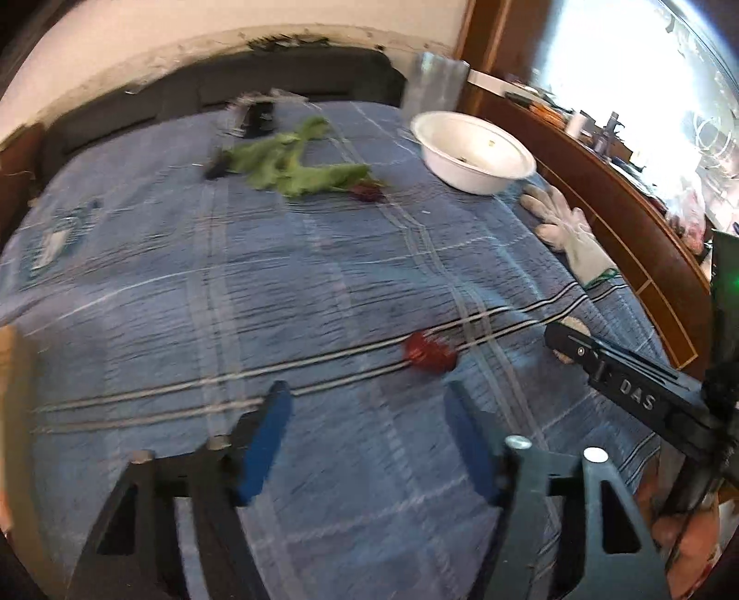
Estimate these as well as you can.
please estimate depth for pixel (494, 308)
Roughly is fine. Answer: 18 centimeters
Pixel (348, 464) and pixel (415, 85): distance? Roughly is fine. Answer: 45 centimeters
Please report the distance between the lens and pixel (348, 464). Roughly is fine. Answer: 12 centimeters
